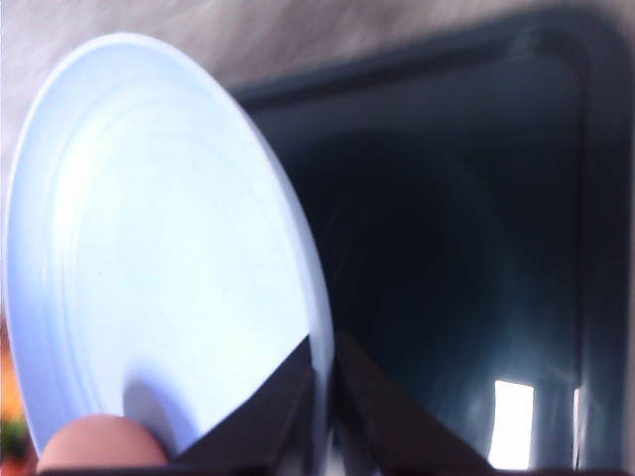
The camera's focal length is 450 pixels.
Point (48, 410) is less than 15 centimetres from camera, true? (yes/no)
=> no
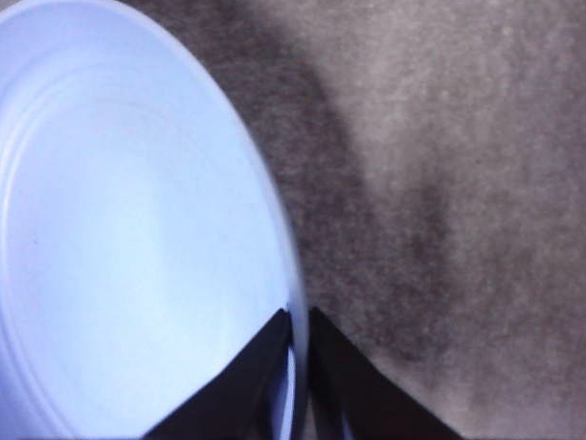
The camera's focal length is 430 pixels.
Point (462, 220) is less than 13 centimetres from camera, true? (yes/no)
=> yes
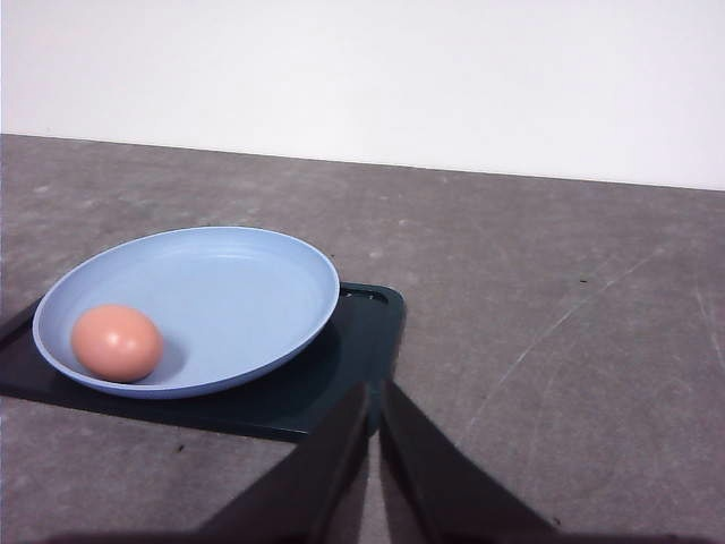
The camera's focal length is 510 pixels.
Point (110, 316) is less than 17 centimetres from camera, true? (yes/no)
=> no
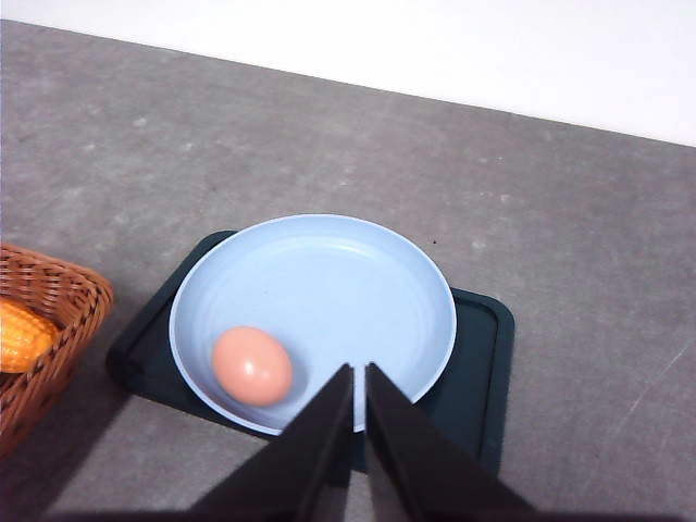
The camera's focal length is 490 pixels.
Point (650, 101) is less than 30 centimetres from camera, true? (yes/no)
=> no
